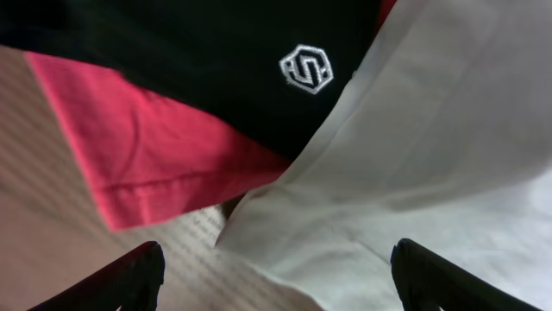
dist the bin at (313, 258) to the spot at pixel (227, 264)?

No bin in this image

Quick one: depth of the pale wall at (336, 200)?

Not found

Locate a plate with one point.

No plate visible

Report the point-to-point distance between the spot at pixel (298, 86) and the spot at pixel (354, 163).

39 mm

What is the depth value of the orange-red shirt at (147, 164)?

117 mm

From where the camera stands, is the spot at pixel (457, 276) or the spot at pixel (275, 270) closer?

The spot at pixel (457, 276)

